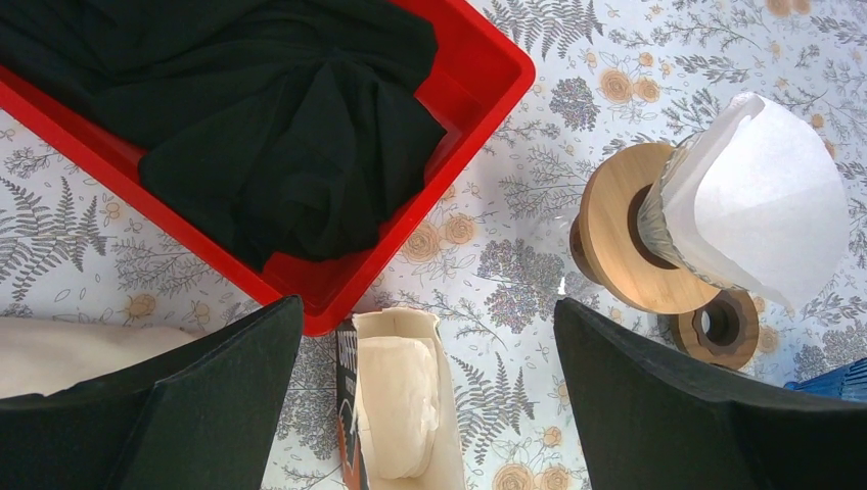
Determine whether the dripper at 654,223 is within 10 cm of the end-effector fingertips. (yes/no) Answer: No.
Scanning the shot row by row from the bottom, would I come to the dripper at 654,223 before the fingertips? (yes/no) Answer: No.
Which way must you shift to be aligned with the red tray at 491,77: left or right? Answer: Right.
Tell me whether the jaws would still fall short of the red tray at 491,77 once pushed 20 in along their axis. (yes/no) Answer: No.
